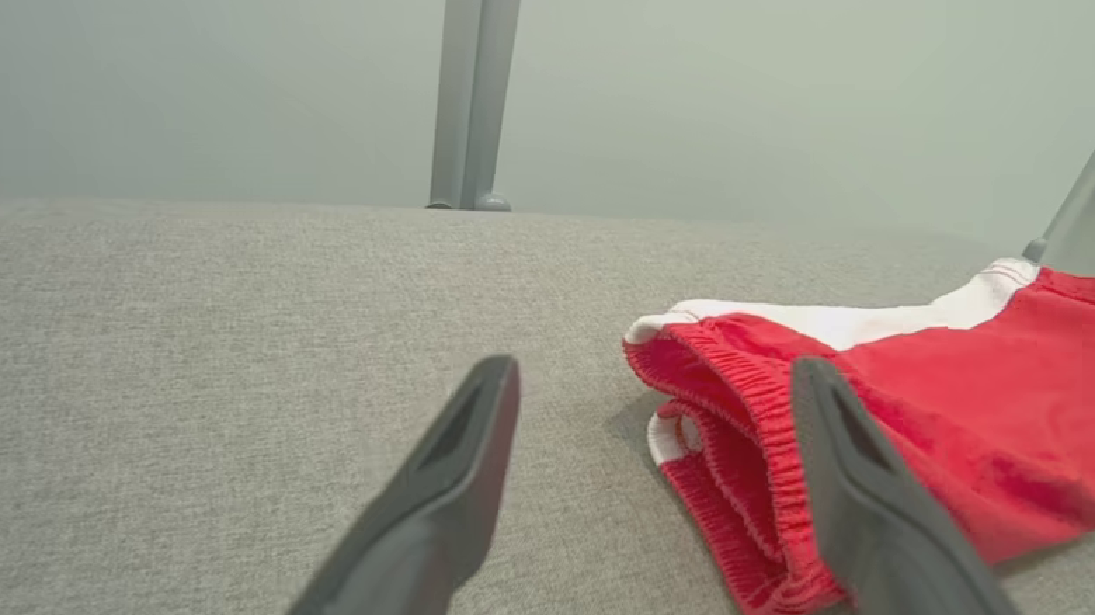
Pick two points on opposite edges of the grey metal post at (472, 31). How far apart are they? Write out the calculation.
Physical size ≈ 6.9 cm
Endpoints: (443, 29), (515, 36)
Apparent size = √((515 − 443)² + (36 − 29)²) = 72 px
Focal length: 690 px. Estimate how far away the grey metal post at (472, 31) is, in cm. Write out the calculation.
Depth = focal length × physical size / apparent size = 690 × 6.9 / 72 = 66.1 cm
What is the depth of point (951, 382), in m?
0.311
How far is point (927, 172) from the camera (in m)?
0.980
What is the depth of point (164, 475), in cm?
19.7
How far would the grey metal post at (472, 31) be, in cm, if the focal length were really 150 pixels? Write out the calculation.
Depth = focal length × physical size / apparent size = 150 × 6.9 / 72 = 14.4 cm
